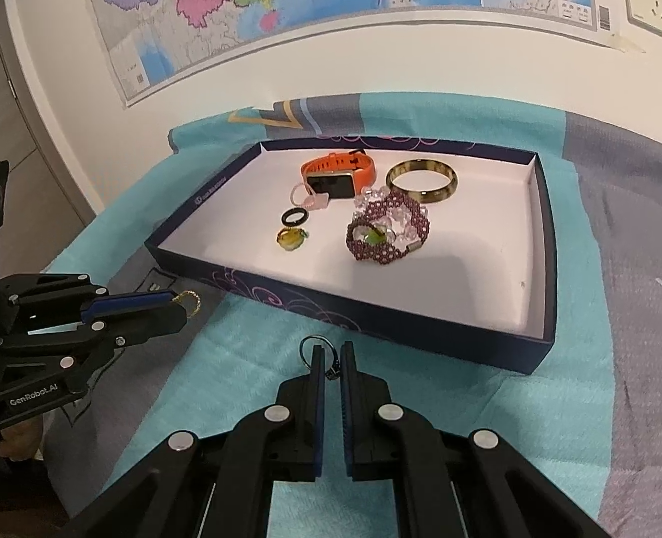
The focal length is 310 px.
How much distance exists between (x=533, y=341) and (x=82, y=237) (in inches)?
22.19

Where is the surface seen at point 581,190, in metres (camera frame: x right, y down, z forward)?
(0.219, -0.071, 0.196)

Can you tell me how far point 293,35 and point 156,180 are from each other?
0.315 metres

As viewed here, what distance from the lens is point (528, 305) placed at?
0.148m

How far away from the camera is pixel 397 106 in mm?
330

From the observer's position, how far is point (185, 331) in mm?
195

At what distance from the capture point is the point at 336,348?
0.525 feet

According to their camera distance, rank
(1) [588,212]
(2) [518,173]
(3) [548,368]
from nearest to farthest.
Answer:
(3) [548,368], (1) [588,212], (2) [518,173]

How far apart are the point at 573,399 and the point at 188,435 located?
161 millimetres

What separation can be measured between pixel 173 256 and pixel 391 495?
213 millimetres

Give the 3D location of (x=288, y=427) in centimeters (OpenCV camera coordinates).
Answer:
(-1.1, 4.3, 7.4)

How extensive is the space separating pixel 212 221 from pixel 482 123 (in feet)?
1.025

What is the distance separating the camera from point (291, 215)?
0.256 meters

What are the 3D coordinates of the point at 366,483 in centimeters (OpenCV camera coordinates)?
(1.6, 9.3, 10.9)

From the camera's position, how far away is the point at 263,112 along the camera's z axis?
42.2cm

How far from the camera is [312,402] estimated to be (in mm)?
84

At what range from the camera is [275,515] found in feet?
0.340

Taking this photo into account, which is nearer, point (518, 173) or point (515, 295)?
point (515, 295)

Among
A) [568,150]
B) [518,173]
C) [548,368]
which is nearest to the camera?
[548,368]

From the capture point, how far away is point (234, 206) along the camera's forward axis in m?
0.294

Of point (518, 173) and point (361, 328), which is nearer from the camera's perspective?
point (361, 328)

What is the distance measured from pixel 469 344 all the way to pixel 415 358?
31 mm

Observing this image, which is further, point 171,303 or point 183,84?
point 183,84
